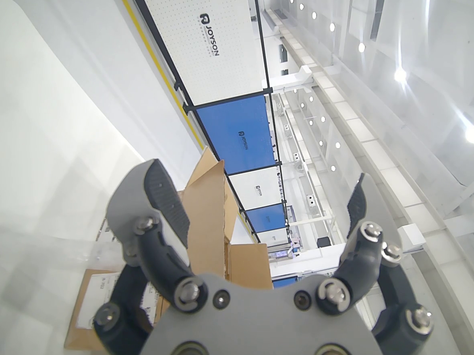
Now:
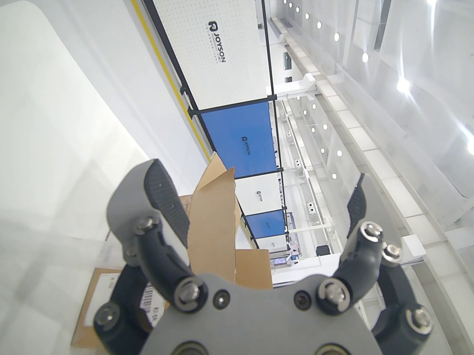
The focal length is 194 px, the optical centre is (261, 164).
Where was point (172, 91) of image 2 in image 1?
[166, 88]
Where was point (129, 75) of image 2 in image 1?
[120, 72]
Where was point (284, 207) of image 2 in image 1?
[284, 201]
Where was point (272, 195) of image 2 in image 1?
[272, 189]
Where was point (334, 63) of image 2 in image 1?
[330, 54]
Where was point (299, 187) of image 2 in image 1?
[298, 181]
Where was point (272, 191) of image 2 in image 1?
[271, 185]
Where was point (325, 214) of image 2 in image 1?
[325, 206]
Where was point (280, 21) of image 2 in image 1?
[275, 13]
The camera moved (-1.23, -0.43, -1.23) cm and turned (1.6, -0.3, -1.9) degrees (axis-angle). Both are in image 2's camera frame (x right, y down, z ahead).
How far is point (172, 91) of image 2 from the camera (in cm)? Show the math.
Same point in image 1: (166, 88)
Lens distortion: small
Corrected for the turn = (166, 88) rotated by (-1.6, 0.3, 1.9) degrees = (171, 91)
Shift in x = 171 - 172 = -1 px, too small to triangulate
Depth ≈ 205.3 cm
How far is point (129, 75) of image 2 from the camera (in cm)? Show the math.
Same point in image 1: (120, 72)
Lens distortion: too large to triangulate
Depth ≈ 139.1 cm
